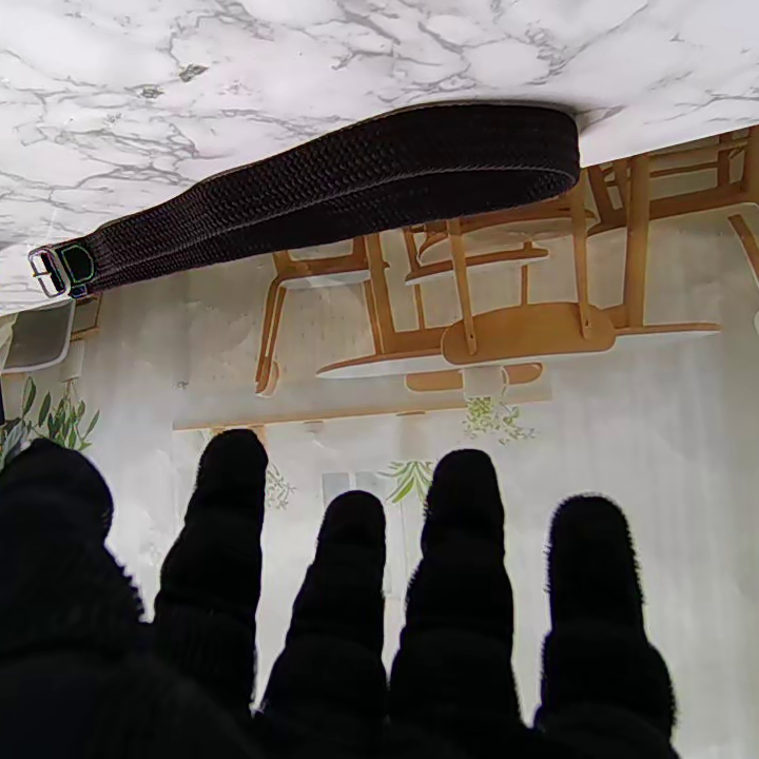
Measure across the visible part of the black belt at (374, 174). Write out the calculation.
Actual span ≈ 35.1 cm
Edge pixels: (86, 235), (577, 132)
Apparent span = √((577 − 86)² + (235 − 132)²) = 502 px
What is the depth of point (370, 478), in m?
0.684
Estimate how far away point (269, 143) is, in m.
0.321
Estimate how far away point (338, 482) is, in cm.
70.0
